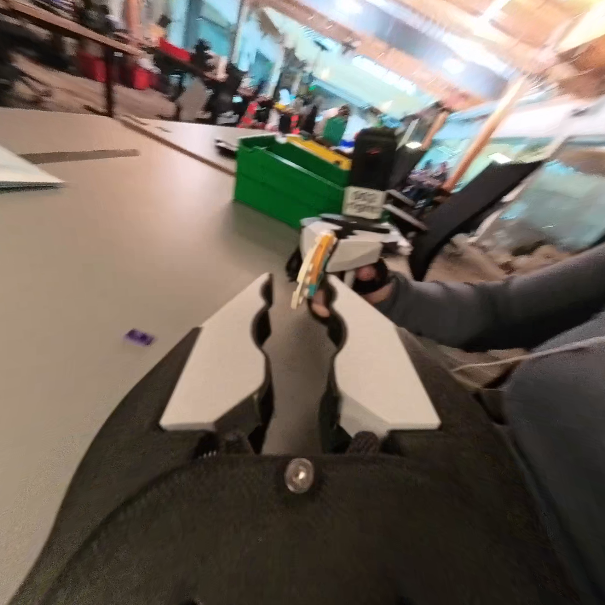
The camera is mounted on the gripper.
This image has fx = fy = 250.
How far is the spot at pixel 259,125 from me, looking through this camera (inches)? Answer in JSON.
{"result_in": 185.2}

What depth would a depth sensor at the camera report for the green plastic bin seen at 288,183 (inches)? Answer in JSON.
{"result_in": 17.2}

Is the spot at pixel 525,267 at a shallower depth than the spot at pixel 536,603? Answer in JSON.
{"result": false}

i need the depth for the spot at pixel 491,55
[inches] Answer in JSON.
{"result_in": 164.0}

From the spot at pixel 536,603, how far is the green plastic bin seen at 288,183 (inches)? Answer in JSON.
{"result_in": 18.7}

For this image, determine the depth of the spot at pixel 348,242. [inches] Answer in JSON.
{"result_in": 6.5}

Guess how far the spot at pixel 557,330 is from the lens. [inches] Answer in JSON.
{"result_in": 12.4}

